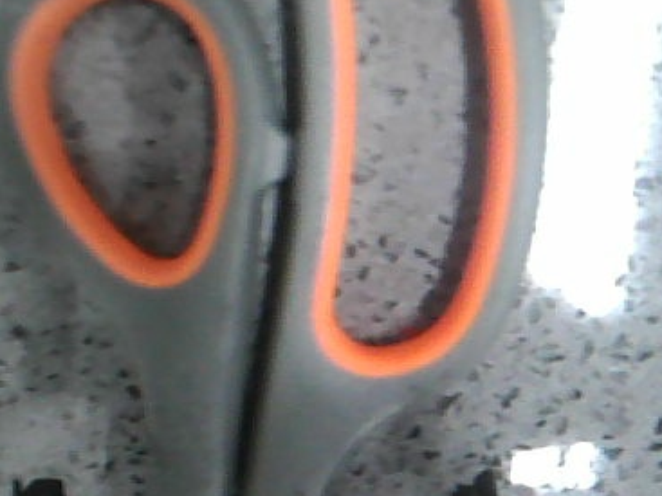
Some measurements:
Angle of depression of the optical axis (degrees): 83
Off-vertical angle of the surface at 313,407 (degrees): 85
